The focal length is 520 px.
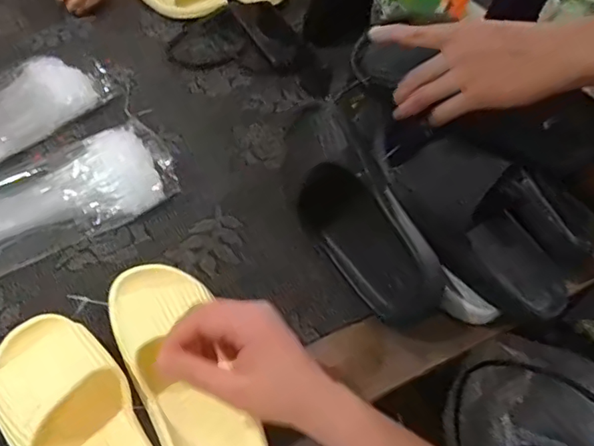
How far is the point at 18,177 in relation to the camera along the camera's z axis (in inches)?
22.47

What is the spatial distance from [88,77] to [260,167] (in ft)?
0.91

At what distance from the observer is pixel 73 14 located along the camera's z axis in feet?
2.80

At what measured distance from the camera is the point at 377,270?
1.741 ft

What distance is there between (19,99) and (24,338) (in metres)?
0.38

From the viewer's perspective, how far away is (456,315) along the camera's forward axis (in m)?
0.56

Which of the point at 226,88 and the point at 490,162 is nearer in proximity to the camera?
the point at 490,162

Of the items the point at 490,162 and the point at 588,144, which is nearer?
the point at 490,162

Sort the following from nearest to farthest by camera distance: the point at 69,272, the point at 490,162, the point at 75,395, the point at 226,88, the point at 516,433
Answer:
the point at 75,395 < the point at 69,272 < the point at 490,162 < the point at 516,433 < the point at 226,88

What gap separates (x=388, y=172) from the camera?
56.4 cm

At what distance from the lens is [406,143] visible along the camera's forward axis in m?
0.58

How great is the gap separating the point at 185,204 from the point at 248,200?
0.07m

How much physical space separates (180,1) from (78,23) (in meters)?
0.17

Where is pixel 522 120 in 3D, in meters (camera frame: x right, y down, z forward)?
(0.282, -0.128, 0.737)

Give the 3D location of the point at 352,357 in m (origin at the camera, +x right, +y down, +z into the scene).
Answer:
(0.052, 0.132, 0.512)

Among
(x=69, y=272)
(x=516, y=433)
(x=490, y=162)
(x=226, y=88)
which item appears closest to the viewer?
(x=69, y=272)

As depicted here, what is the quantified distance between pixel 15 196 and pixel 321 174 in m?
0.33

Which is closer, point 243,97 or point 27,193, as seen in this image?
point 27,193

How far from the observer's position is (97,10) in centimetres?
89.3

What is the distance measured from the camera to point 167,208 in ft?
1.98

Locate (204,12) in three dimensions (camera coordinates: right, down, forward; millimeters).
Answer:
(-161, -350, 902)

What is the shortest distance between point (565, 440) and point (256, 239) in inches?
18.07

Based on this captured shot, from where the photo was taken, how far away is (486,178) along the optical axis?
1.874 ft
